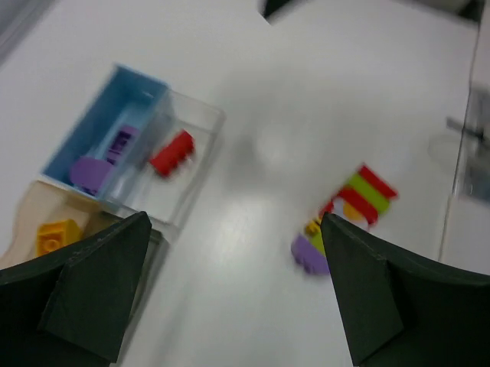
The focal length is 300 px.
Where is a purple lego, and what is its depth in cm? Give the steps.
Position in the image: (307, 255)
Endpoints: (293, 242), (325, 274)
Size in the image = √((325 - 293)² + (274 - 242)²) = 45 px
Physical size ≈ 5.2 cm
Distance = focal length × physical size / size in the image = 300 × 5.2 / 45 = 34.7 cm
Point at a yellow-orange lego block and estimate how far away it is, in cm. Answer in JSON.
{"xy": [57, 235], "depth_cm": 34.1}
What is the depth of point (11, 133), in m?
0.42
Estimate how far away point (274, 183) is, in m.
0.42
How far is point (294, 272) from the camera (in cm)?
38.7
